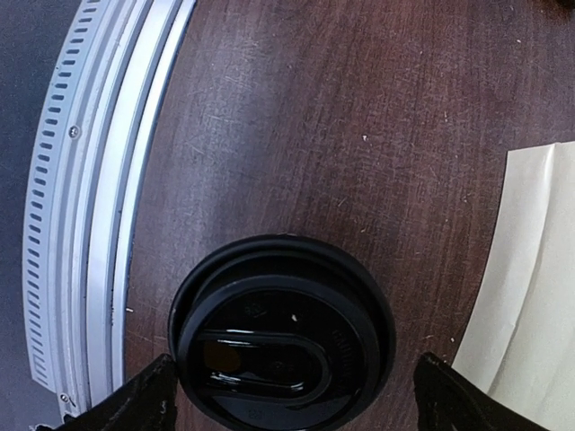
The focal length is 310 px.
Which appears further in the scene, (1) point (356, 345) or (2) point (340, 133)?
(2) point (340, 133)

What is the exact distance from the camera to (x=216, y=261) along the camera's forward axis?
10.4 centimetres

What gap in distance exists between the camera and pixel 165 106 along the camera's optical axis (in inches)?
8.17

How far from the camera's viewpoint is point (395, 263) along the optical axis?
215 millimetres

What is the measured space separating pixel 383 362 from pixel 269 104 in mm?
177

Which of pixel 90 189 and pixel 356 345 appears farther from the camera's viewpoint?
pixel 90 189

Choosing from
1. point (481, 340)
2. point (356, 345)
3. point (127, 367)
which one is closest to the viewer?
point (356, 345)

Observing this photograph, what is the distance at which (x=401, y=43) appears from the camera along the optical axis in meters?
0.203

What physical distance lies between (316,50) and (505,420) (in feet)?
0.764

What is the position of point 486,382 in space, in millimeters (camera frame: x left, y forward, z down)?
(-144, 169, 125)

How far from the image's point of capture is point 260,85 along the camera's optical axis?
8.12 inches

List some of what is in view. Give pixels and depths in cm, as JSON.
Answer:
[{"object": "black lid", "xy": [283, 330], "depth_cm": 9.2}]

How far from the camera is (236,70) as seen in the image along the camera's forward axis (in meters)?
0.205

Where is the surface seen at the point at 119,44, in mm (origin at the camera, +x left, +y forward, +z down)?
(145, 201, -142)

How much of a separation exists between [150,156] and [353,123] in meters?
0.152

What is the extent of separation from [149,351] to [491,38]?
1.337ft

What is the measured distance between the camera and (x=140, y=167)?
0.211 meters

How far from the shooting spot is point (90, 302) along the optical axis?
0.218m
